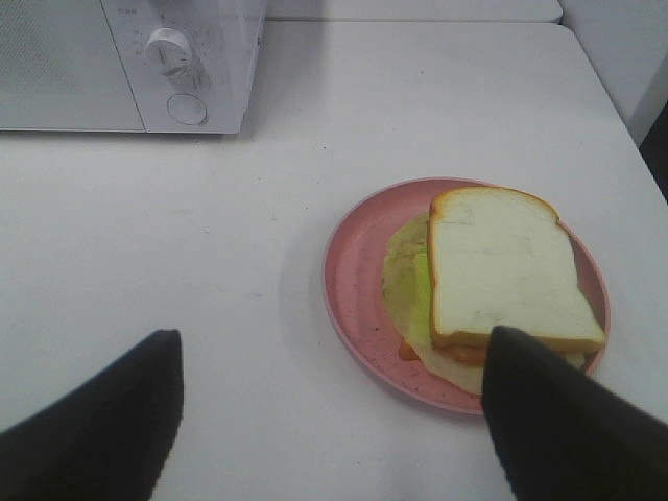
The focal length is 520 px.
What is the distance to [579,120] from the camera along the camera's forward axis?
56.8cm

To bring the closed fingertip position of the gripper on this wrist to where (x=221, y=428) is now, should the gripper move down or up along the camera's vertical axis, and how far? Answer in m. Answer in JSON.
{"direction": "down", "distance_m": 0.100}

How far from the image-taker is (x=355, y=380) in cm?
37.1

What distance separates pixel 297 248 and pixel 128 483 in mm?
357

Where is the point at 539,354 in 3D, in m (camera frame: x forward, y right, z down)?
(0.102, 0.040, 0.024)

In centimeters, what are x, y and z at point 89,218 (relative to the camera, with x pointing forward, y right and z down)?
(46.8, -21.7, -1.1)

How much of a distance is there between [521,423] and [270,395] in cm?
28.4

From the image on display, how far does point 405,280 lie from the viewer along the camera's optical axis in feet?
1.29

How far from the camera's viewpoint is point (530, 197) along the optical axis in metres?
0.42

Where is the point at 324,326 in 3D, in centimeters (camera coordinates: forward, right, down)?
(39.8, -0.7, 7.3)

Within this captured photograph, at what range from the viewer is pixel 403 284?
15.51 inches

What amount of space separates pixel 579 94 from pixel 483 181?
197mm

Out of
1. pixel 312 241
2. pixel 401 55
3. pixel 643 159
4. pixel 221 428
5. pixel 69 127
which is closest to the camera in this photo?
pixel 221 428

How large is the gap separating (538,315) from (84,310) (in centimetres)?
33.3

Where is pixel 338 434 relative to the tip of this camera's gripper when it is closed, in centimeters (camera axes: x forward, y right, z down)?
(22.6, 0.3, 10.4)

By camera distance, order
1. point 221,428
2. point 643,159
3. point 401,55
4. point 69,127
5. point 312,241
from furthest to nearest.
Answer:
1. point 401,55
2. point 643,159
3. point 69,127
4. point 312,241
5. point 221,428

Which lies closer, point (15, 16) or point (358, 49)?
point (15, 16)

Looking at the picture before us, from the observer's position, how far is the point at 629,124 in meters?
0.57

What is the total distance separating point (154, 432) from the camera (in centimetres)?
10.1

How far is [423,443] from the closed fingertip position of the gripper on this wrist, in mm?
255

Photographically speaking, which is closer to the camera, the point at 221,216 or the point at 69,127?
the point at 221,216

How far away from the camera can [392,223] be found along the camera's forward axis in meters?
0.46

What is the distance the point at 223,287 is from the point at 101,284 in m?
0.10

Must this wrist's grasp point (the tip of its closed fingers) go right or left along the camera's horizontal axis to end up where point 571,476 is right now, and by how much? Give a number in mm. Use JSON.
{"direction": "right", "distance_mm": 38}

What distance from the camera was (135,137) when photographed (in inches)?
21.18

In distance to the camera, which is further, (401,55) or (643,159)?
(401,55)

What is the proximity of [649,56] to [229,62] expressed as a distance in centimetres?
42.2
